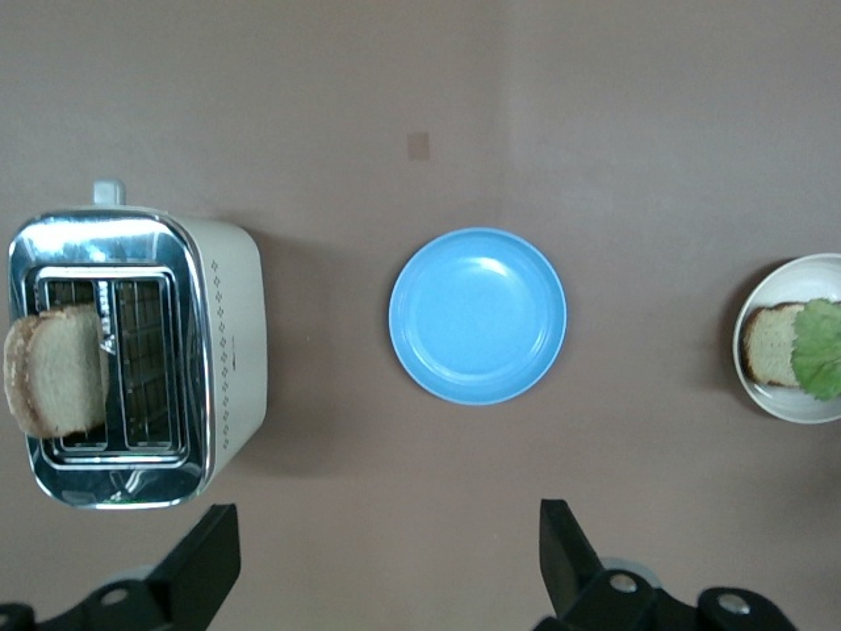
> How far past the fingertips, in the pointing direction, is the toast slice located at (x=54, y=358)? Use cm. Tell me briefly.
21.8 cm ahead.
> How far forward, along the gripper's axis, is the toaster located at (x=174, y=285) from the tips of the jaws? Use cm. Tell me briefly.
Approximately 24.2 cm.
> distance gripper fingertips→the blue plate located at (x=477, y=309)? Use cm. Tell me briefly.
roughly 43.2 cm
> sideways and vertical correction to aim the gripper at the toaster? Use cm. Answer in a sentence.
Move the gripper 18.8 cm left and 6.9 cm up.
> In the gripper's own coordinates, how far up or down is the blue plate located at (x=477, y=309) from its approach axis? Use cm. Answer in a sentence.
The gripper's vertical error to the blue plate located at (x=477, y=309), expressed in its own frame, is 3.8 cm up.
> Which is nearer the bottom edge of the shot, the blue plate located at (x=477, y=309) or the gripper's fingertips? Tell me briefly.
The gripper's fingertips are nearer the bottom of the shot than the blue plate located at (x=477, y=309).
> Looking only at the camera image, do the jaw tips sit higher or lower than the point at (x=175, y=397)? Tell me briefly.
The jaw tips are lower in the camera image.
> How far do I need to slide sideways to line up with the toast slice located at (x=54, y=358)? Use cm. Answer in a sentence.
My estimate is 27.0 cm left.
